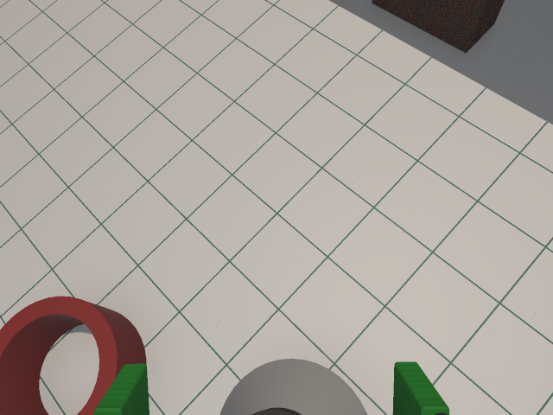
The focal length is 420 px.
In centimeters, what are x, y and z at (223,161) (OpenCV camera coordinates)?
(-4.8, -4.2, 38.1)

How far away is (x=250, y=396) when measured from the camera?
16.1 centimetres

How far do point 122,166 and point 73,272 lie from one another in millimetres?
105

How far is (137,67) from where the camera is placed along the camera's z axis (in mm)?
439

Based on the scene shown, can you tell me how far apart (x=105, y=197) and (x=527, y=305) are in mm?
351

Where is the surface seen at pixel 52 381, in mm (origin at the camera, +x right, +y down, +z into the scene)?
(-175, 136, 324)

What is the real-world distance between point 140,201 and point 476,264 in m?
0.281

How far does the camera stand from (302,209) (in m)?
0.353

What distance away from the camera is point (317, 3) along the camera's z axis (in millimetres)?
440

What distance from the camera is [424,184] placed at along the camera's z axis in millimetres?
348

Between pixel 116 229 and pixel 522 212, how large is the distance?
332mm

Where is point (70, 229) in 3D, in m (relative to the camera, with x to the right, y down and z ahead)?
(-0.186, 0.020, 0.374)

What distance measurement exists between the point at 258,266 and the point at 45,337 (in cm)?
17.4

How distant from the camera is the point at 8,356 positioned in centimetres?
29.4

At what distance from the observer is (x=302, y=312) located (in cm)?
32.1

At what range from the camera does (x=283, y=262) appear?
1.108 feet

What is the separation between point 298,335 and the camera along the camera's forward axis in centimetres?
31.5
